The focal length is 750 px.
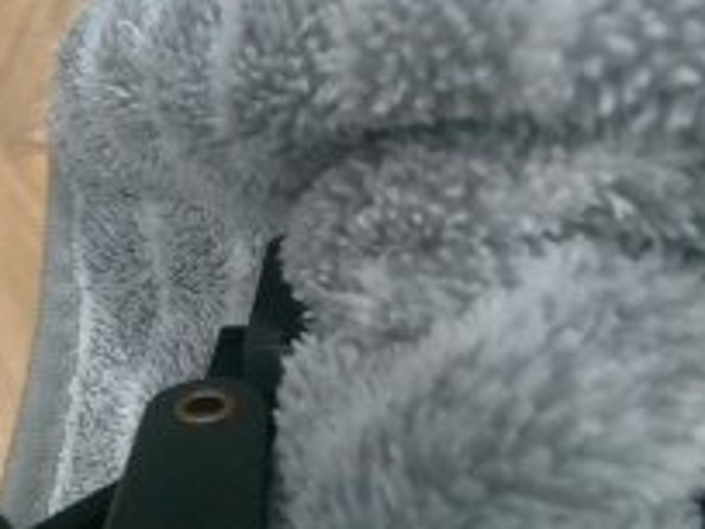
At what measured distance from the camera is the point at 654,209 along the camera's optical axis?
6.4cm

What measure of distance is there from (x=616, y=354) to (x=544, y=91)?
23 mm

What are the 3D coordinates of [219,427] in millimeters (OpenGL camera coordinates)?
(-13, -16, -74)

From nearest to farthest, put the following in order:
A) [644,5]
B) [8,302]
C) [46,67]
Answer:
1. [644,5]
2. [8,302]
3. [46,67]

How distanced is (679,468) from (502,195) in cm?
2.7

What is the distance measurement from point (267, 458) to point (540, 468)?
2.5cm

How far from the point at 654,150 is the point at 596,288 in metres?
0.013

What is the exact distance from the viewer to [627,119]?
6.3 cm

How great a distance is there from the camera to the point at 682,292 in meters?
0.065

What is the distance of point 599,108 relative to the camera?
2.47 inches

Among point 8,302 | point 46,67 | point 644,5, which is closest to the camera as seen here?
point 644,5

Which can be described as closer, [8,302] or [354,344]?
[354,344]

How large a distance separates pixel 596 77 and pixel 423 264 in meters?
0.023

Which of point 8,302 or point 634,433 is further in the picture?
point 8,302

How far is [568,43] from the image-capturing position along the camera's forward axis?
0.204ft

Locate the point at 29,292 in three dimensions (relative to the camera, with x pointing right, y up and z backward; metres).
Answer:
(-0.089, -0.008, -0.206)

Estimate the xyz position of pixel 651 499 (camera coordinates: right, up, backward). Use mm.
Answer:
(24, -19, -62)

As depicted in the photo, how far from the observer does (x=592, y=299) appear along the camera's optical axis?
2.54 inches

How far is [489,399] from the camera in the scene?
0.207ft

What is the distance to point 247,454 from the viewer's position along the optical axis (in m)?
0.070

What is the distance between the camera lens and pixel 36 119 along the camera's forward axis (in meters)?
0.229

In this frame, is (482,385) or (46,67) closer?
(482,385)
